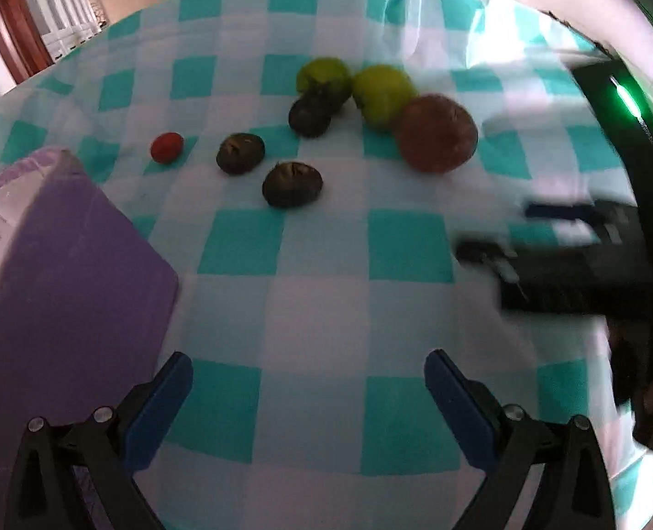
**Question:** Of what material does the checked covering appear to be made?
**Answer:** Shiny plastic or vinyl

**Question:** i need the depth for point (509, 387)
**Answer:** 13.1 centimetres

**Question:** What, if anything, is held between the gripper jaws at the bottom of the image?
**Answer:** The gripper is not holding anything between its jaws.

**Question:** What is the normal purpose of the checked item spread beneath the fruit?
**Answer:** It is normally used to cover and protect a table.

